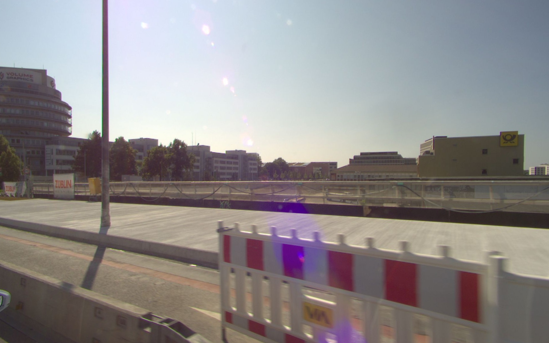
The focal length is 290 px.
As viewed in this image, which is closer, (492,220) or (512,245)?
(512,245)

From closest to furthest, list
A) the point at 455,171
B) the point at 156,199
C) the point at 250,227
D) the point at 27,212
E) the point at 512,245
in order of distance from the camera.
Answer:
the point at 512,245 < the point at 250,227 < the point at 27,212 < the point at 156,199 < the point at 455,171

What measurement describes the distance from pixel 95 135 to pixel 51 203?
70.5 meters

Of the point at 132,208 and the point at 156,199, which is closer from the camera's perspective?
the point at 132,208

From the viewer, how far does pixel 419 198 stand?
9.10m

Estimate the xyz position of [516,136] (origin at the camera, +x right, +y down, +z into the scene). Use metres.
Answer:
(58.92, -8.29, 72.68)

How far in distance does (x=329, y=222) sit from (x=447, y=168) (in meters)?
83.5

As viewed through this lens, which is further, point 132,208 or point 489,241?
point 132,208

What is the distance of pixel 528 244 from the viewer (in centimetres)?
571

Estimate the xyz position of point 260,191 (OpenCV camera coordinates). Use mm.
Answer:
(-580, 784, 12159)

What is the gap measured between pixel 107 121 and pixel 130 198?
9.52m

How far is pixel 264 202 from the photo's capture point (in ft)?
39.6

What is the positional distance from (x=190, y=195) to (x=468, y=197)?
11349 mm

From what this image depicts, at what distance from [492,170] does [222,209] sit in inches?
3341

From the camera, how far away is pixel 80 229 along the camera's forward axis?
26.5ft

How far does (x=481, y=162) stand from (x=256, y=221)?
85.6 metres

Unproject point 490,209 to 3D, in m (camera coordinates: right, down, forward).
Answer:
(5.96, 1.01, 8.18)

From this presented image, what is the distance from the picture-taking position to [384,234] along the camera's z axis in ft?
22.5

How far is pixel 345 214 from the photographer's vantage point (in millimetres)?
10322

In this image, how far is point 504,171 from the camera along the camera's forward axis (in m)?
73.9

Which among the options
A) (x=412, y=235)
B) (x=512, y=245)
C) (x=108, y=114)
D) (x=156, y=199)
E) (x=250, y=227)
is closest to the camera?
(x=512, y=245)

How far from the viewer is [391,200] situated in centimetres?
953

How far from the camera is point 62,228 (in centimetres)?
862
